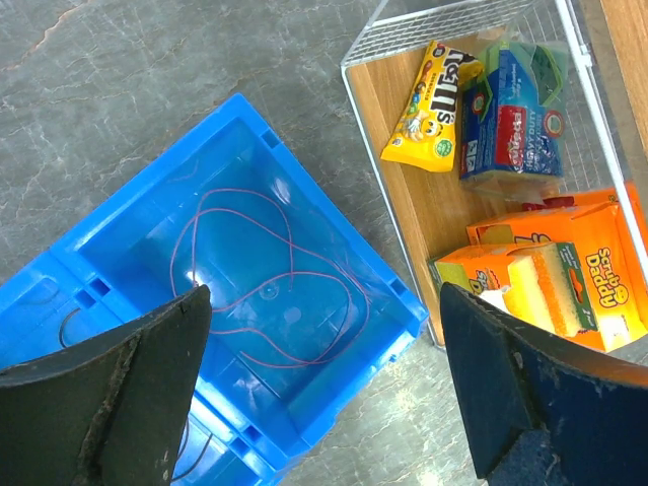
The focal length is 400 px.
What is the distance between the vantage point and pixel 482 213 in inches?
16.02

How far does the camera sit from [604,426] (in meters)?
0.060

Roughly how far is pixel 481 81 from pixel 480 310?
12.44 inches

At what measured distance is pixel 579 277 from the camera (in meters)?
0.281

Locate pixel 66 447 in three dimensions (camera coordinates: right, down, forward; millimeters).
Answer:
(-44, 35, 68)

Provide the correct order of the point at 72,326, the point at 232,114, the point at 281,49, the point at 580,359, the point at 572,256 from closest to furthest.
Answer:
the point at 580,359
the point at 232,114
the point at 572,256
the point at 72,326
the point at 281,49

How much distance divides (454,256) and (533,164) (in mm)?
106

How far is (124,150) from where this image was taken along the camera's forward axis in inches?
13.66

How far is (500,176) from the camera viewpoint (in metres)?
0.357

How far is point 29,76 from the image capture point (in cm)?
33.1

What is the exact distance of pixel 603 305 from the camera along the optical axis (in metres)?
0.282

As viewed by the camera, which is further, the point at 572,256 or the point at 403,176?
the point at 403,176

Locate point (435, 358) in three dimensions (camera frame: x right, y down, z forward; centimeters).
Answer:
(11.6, 12.0, 41.1)

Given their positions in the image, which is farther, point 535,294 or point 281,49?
point 281,49

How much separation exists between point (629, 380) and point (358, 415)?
365 mm

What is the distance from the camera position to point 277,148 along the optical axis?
26.6 centimetres

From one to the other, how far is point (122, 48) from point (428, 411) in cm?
45.2
